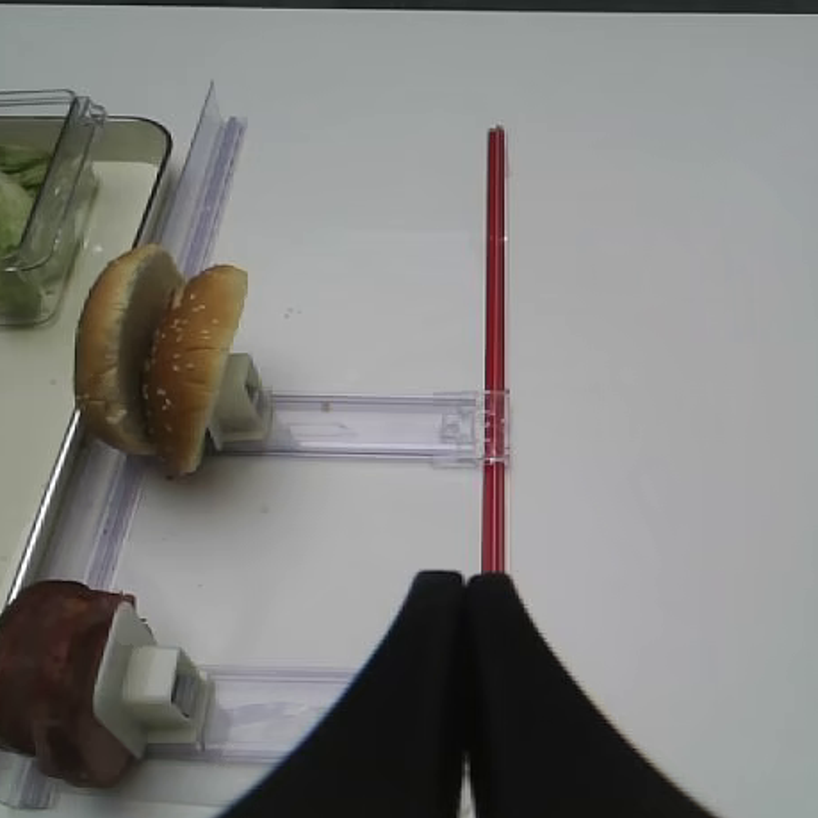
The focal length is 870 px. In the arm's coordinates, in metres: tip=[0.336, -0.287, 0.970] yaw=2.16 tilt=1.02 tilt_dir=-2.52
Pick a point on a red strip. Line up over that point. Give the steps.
Red strip: at (494, 337)
Going straight down, the gripper lands: below the picture
Offset right in the picture ≈ 0.005 m
Offset up in the picture ≈ 0.245 m
Picture right, in the arm's axes = (cos(yaw), sin(yaw)) = (cos(2.16), sin(2.16)) = (-0.556, 0.831)
Picture up, in the arm's axes = (-sin(yaw), cos(yaw)) = (-0.831, -0.556)
Move = offset right × picture right + offset up × picture up = 0.005 × (-0.556, 0.831) + 0.245 × (-0.831, -0.556) = (-0.206, -0.132) m
Target = tip + move = (0.336, -0.287) + (-0.206, -0.132) = (0.130, -0.419) m
Length of the move = √((-0.206)² + (-0.132)²) = 0.245 m
Lined up to begin with (within 0.02 m)? 0.245 ≥ 0.02, so no
